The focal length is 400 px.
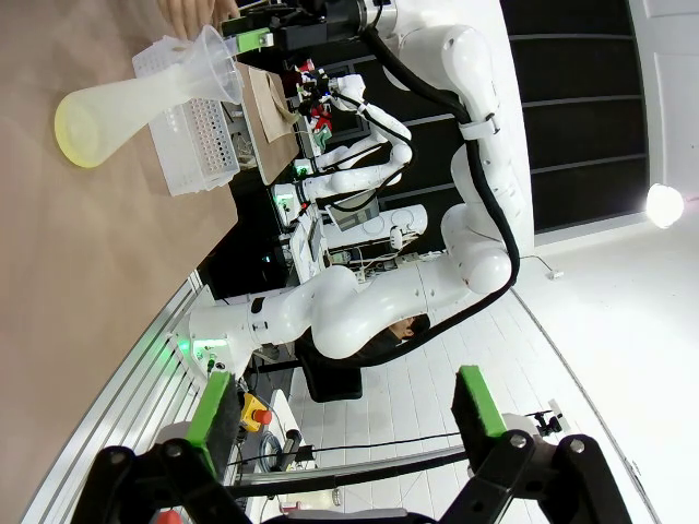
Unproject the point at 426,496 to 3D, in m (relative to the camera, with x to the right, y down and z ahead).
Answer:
(0.489, 1.422, 2.159)

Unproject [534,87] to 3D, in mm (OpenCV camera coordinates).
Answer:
(2204, -2140, 3982)

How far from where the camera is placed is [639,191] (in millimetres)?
4394

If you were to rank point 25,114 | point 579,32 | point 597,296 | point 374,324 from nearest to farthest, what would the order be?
point 25,114, point 374,324, point 597,296, point 579,32

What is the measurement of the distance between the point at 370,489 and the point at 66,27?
269.3 cm

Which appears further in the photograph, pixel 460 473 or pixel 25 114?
pixel 460 473

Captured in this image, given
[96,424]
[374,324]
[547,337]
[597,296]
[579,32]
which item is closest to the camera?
[96,424]

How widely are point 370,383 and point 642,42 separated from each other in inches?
212.56

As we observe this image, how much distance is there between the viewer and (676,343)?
2.433m

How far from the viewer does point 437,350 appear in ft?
11.252

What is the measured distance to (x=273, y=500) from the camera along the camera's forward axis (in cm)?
92.4

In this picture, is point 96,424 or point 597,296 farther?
point 597,296

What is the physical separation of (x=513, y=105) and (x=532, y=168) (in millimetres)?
813

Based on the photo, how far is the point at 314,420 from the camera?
301.3cm

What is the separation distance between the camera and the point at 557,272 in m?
3.872

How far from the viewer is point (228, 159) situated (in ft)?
2.639

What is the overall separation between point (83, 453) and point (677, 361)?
11.647 feet

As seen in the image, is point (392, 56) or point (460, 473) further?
point (460, 473)

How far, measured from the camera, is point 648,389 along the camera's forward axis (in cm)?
221.1

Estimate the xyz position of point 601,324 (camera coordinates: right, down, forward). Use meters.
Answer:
(2.246, 0.498, 2.991)

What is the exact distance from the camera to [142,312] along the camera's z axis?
49.5 centimetres

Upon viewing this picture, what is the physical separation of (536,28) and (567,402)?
4.060 metres

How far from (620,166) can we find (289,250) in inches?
185.98
